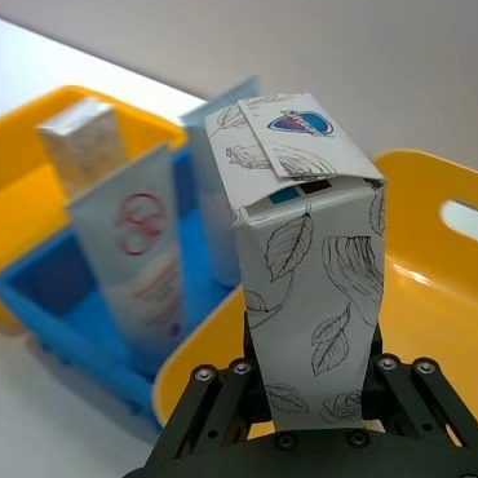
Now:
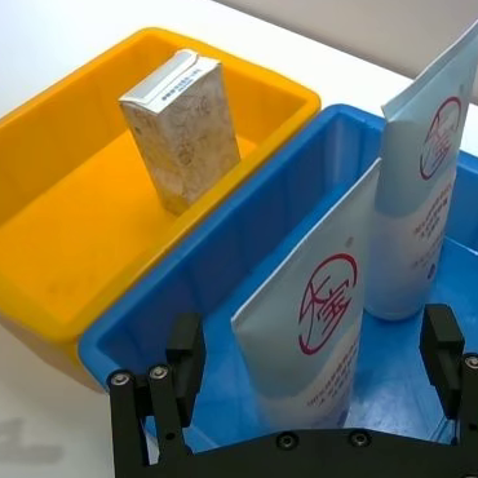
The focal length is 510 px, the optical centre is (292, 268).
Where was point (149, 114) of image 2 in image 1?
[58, 137]
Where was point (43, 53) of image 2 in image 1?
out of view
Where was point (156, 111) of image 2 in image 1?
[64, 135]
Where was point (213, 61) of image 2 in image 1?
[109, 105]
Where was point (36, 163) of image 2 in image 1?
out of view
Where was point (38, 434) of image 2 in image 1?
out of view
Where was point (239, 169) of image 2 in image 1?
hidden
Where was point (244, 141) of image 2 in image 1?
hidden
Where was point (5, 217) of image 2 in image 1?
out of view
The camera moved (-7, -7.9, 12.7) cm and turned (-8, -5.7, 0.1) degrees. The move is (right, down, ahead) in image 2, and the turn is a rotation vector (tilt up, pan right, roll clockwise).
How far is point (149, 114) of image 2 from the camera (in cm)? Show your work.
Match in image 1: (58, 137)
Lens distortion: small
Without the rotation = (58, 137) rotated by (8, 5.7, -0.1) degrees = (108, 65)
Parallax in y = 65 - 114 = -49 px
Pixels from centre = 65 - 268 = -203 px
Depth = (focal length * move down - pixels from centre * move ahead) / parallax = (510 * (-7.9) - (-203) * 12.7) / (-49) = (-4029 - (-2578.1)) / (-49) = -1450.9 / (-49) = 29.6 cm
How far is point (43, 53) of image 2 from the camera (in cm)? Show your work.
Match in image 1: out of view, so can't triangulate
Estimated depth ≈ 51.8 cm
